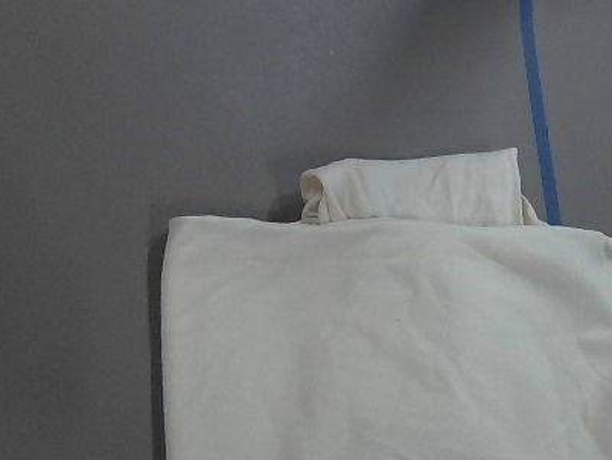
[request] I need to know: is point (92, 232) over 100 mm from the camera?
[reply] yes
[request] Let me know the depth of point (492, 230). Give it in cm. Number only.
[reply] 36.3
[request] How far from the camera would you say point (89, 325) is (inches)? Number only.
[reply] 10.9
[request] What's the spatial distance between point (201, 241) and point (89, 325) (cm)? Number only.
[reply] 5.8
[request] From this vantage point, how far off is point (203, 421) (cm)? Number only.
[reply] 27.9
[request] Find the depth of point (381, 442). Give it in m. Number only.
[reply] 0.307
